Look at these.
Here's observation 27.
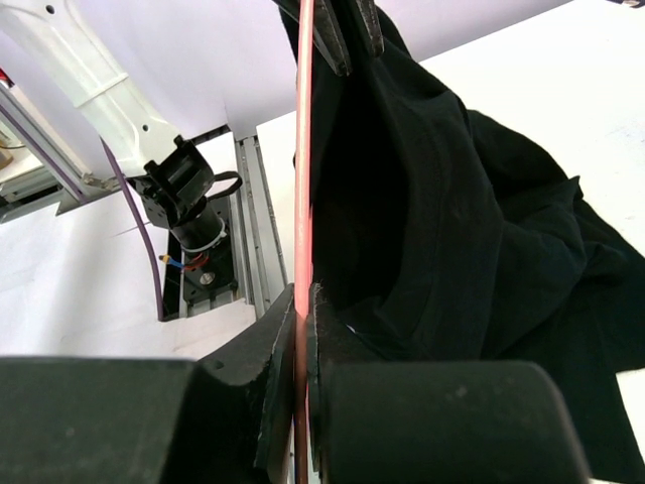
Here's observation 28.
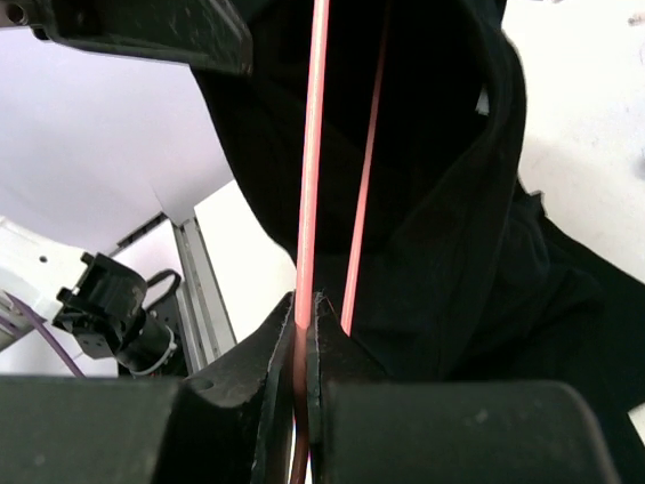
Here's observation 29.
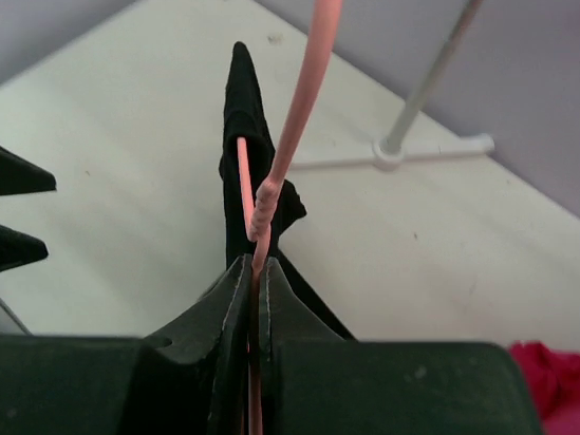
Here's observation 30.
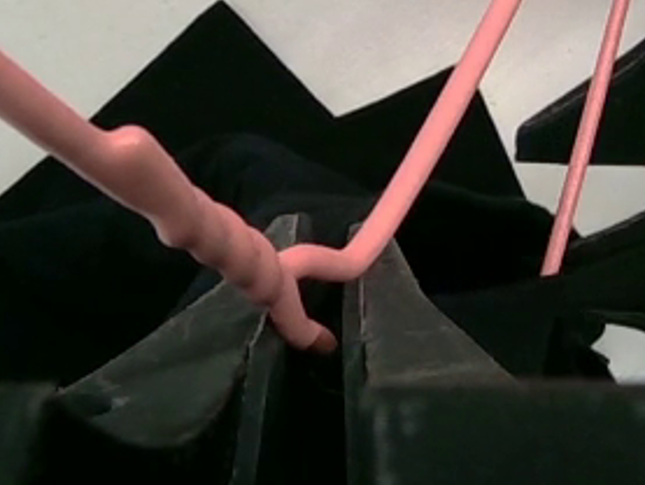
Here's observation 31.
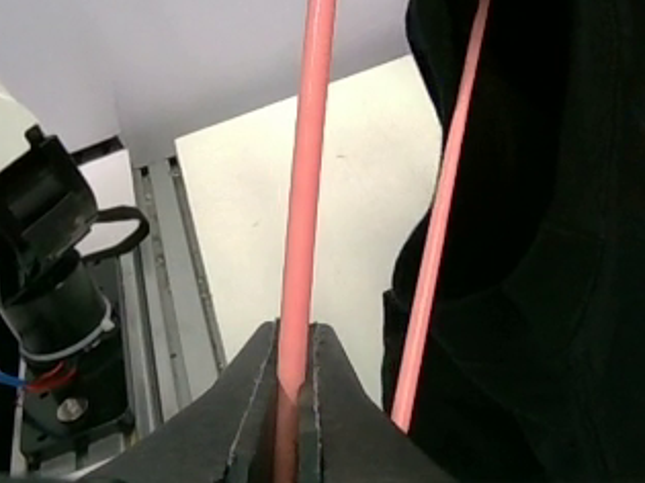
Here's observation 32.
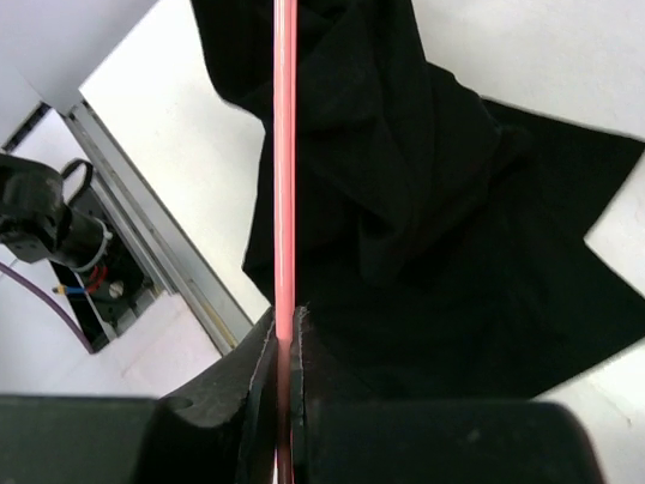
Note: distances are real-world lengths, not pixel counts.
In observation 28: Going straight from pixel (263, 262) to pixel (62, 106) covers 377 mm.
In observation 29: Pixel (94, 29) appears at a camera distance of 779 mm.
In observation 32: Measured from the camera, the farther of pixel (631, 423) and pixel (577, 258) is pixel (577, 258).
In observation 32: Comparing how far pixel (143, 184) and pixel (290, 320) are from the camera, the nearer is pixel (290, 320).
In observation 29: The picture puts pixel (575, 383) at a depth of 510 mm.
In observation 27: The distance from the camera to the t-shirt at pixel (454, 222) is 220 mm.
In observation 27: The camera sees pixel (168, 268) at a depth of 537 mm.
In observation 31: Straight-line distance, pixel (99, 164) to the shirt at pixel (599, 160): 648 mm.
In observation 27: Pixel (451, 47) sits 764 mm from the camera.
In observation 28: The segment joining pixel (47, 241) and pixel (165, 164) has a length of 336 mm.
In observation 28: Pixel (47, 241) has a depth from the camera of 439 mm.
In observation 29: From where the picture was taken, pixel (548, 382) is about 535 mm away.
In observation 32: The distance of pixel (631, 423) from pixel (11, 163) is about 546 mm.
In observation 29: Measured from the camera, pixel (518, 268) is 650 mm away.
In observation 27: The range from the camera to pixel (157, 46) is 653 mm.
